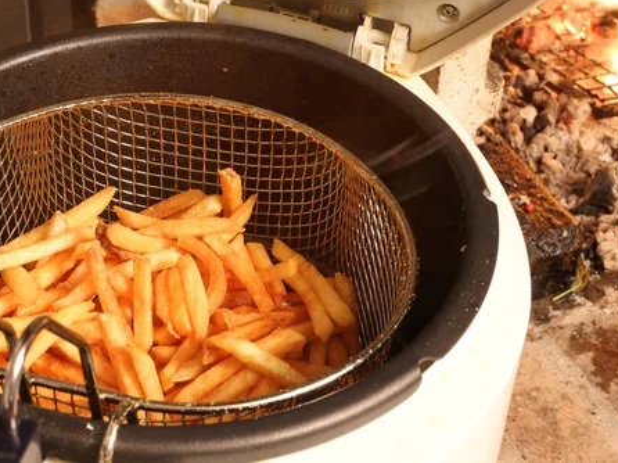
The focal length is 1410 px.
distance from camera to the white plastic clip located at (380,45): 58.6 centimeters
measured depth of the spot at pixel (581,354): 74.7 centimeters
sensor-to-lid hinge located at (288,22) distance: 59.7 centimeters
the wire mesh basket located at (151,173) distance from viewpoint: 64.0 centimeters
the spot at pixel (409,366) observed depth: 46.0 centimeters
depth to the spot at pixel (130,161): 65.2 centimeters
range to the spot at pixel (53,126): 62.4 centimeters
